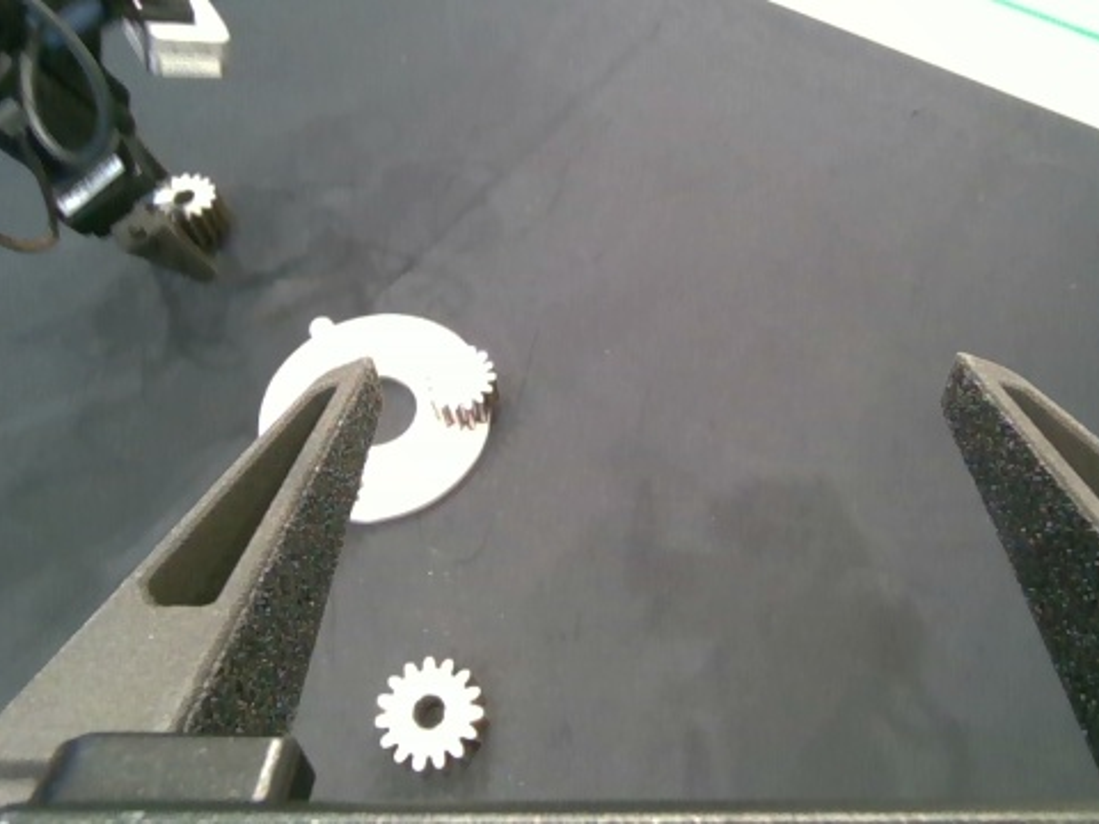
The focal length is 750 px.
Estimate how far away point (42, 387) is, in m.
0.461
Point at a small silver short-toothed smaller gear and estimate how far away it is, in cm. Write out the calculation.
Position in the image: (429, 719)
Edge pixels: (429, 658), (429, 767)
Apparent size = 767 - 658 = 109 px
True size ≈ 5.0 cm
Depth = focal length · true size / apparent size = 750 · 5.0 / 109 = 34.4 cm
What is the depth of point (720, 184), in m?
0.555
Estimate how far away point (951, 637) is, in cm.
40.2
